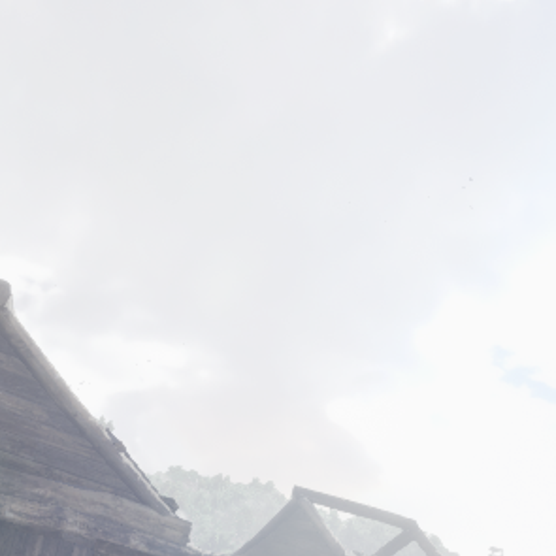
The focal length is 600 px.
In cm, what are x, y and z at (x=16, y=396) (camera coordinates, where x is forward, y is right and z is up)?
(959, -448, -206)

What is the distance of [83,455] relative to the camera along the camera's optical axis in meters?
9.91

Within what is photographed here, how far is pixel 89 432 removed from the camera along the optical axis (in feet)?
32.6

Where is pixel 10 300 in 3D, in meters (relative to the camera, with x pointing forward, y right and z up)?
(9.79, -4.70, -0.44)

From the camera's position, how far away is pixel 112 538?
31.3 ft

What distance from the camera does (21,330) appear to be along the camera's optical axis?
9.72 m

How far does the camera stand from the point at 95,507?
9666 millimetres

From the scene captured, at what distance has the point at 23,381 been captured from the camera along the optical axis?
9.70 m

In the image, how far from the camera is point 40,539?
9068 millimetres

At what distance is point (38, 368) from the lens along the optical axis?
9.74 metres

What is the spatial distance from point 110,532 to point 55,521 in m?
0.92

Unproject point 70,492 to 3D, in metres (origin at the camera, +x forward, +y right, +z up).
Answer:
(9.56, -3.48, -3.59)

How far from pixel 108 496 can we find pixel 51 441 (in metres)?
1.32

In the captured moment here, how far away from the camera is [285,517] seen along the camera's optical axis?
75.5ft
